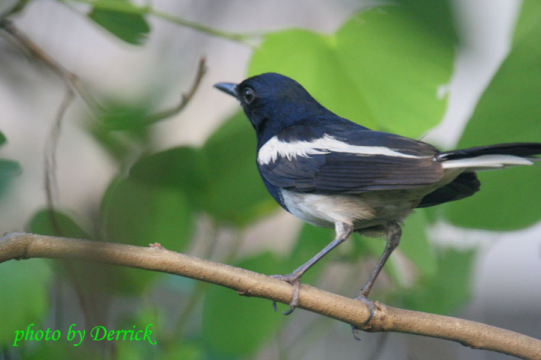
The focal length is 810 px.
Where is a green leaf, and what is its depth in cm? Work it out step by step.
Pixel: (368, 69)
Endpoints: (256, 51), (447, 81)
Size in pixels = √((447 - 256)² + (81 - 51)²) = 193 px
True size ≈ 10.7 cm
Distance = focal length · true size / size in pixels = 810 · 10.7 / 193 = 44.9 cm
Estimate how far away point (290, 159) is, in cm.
58.1
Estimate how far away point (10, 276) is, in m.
0.42
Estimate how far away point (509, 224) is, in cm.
49.5
